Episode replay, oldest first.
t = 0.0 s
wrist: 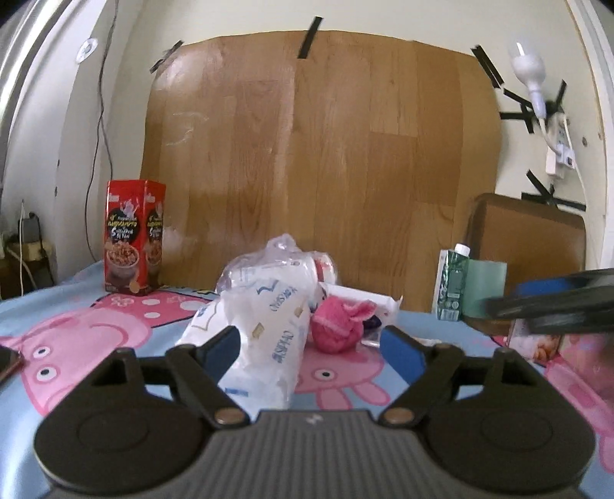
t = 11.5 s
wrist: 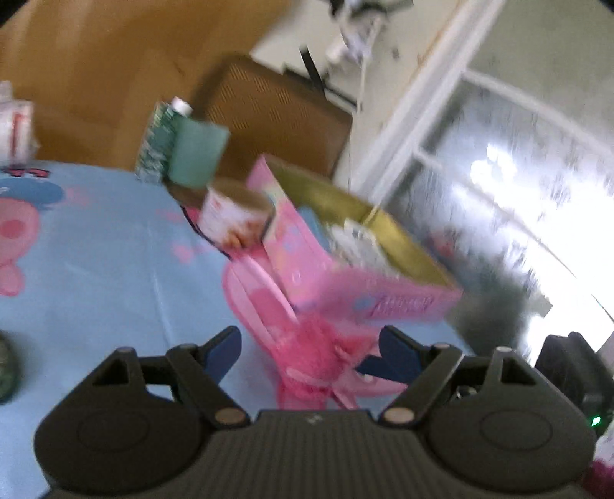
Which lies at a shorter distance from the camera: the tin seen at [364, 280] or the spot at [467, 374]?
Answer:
The spot at [467, 374].
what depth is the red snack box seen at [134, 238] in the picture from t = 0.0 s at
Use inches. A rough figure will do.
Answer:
About 16 inches.
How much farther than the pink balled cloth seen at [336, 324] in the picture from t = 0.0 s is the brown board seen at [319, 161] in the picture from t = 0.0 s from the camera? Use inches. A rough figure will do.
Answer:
About 9 inches.
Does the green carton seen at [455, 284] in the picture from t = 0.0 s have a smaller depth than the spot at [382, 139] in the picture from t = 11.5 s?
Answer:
Yes.
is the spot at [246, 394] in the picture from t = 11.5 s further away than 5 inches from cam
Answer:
Yes.
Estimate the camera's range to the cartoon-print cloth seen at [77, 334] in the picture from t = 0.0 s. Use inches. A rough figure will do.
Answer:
About 10 inches.
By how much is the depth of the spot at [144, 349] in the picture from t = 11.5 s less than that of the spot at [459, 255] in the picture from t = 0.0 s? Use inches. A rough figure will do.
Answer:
11 inches.
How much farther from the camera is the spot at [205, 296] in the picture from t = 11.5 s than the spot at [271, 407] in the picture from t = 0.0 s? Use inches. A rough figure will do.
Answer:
2 inches.
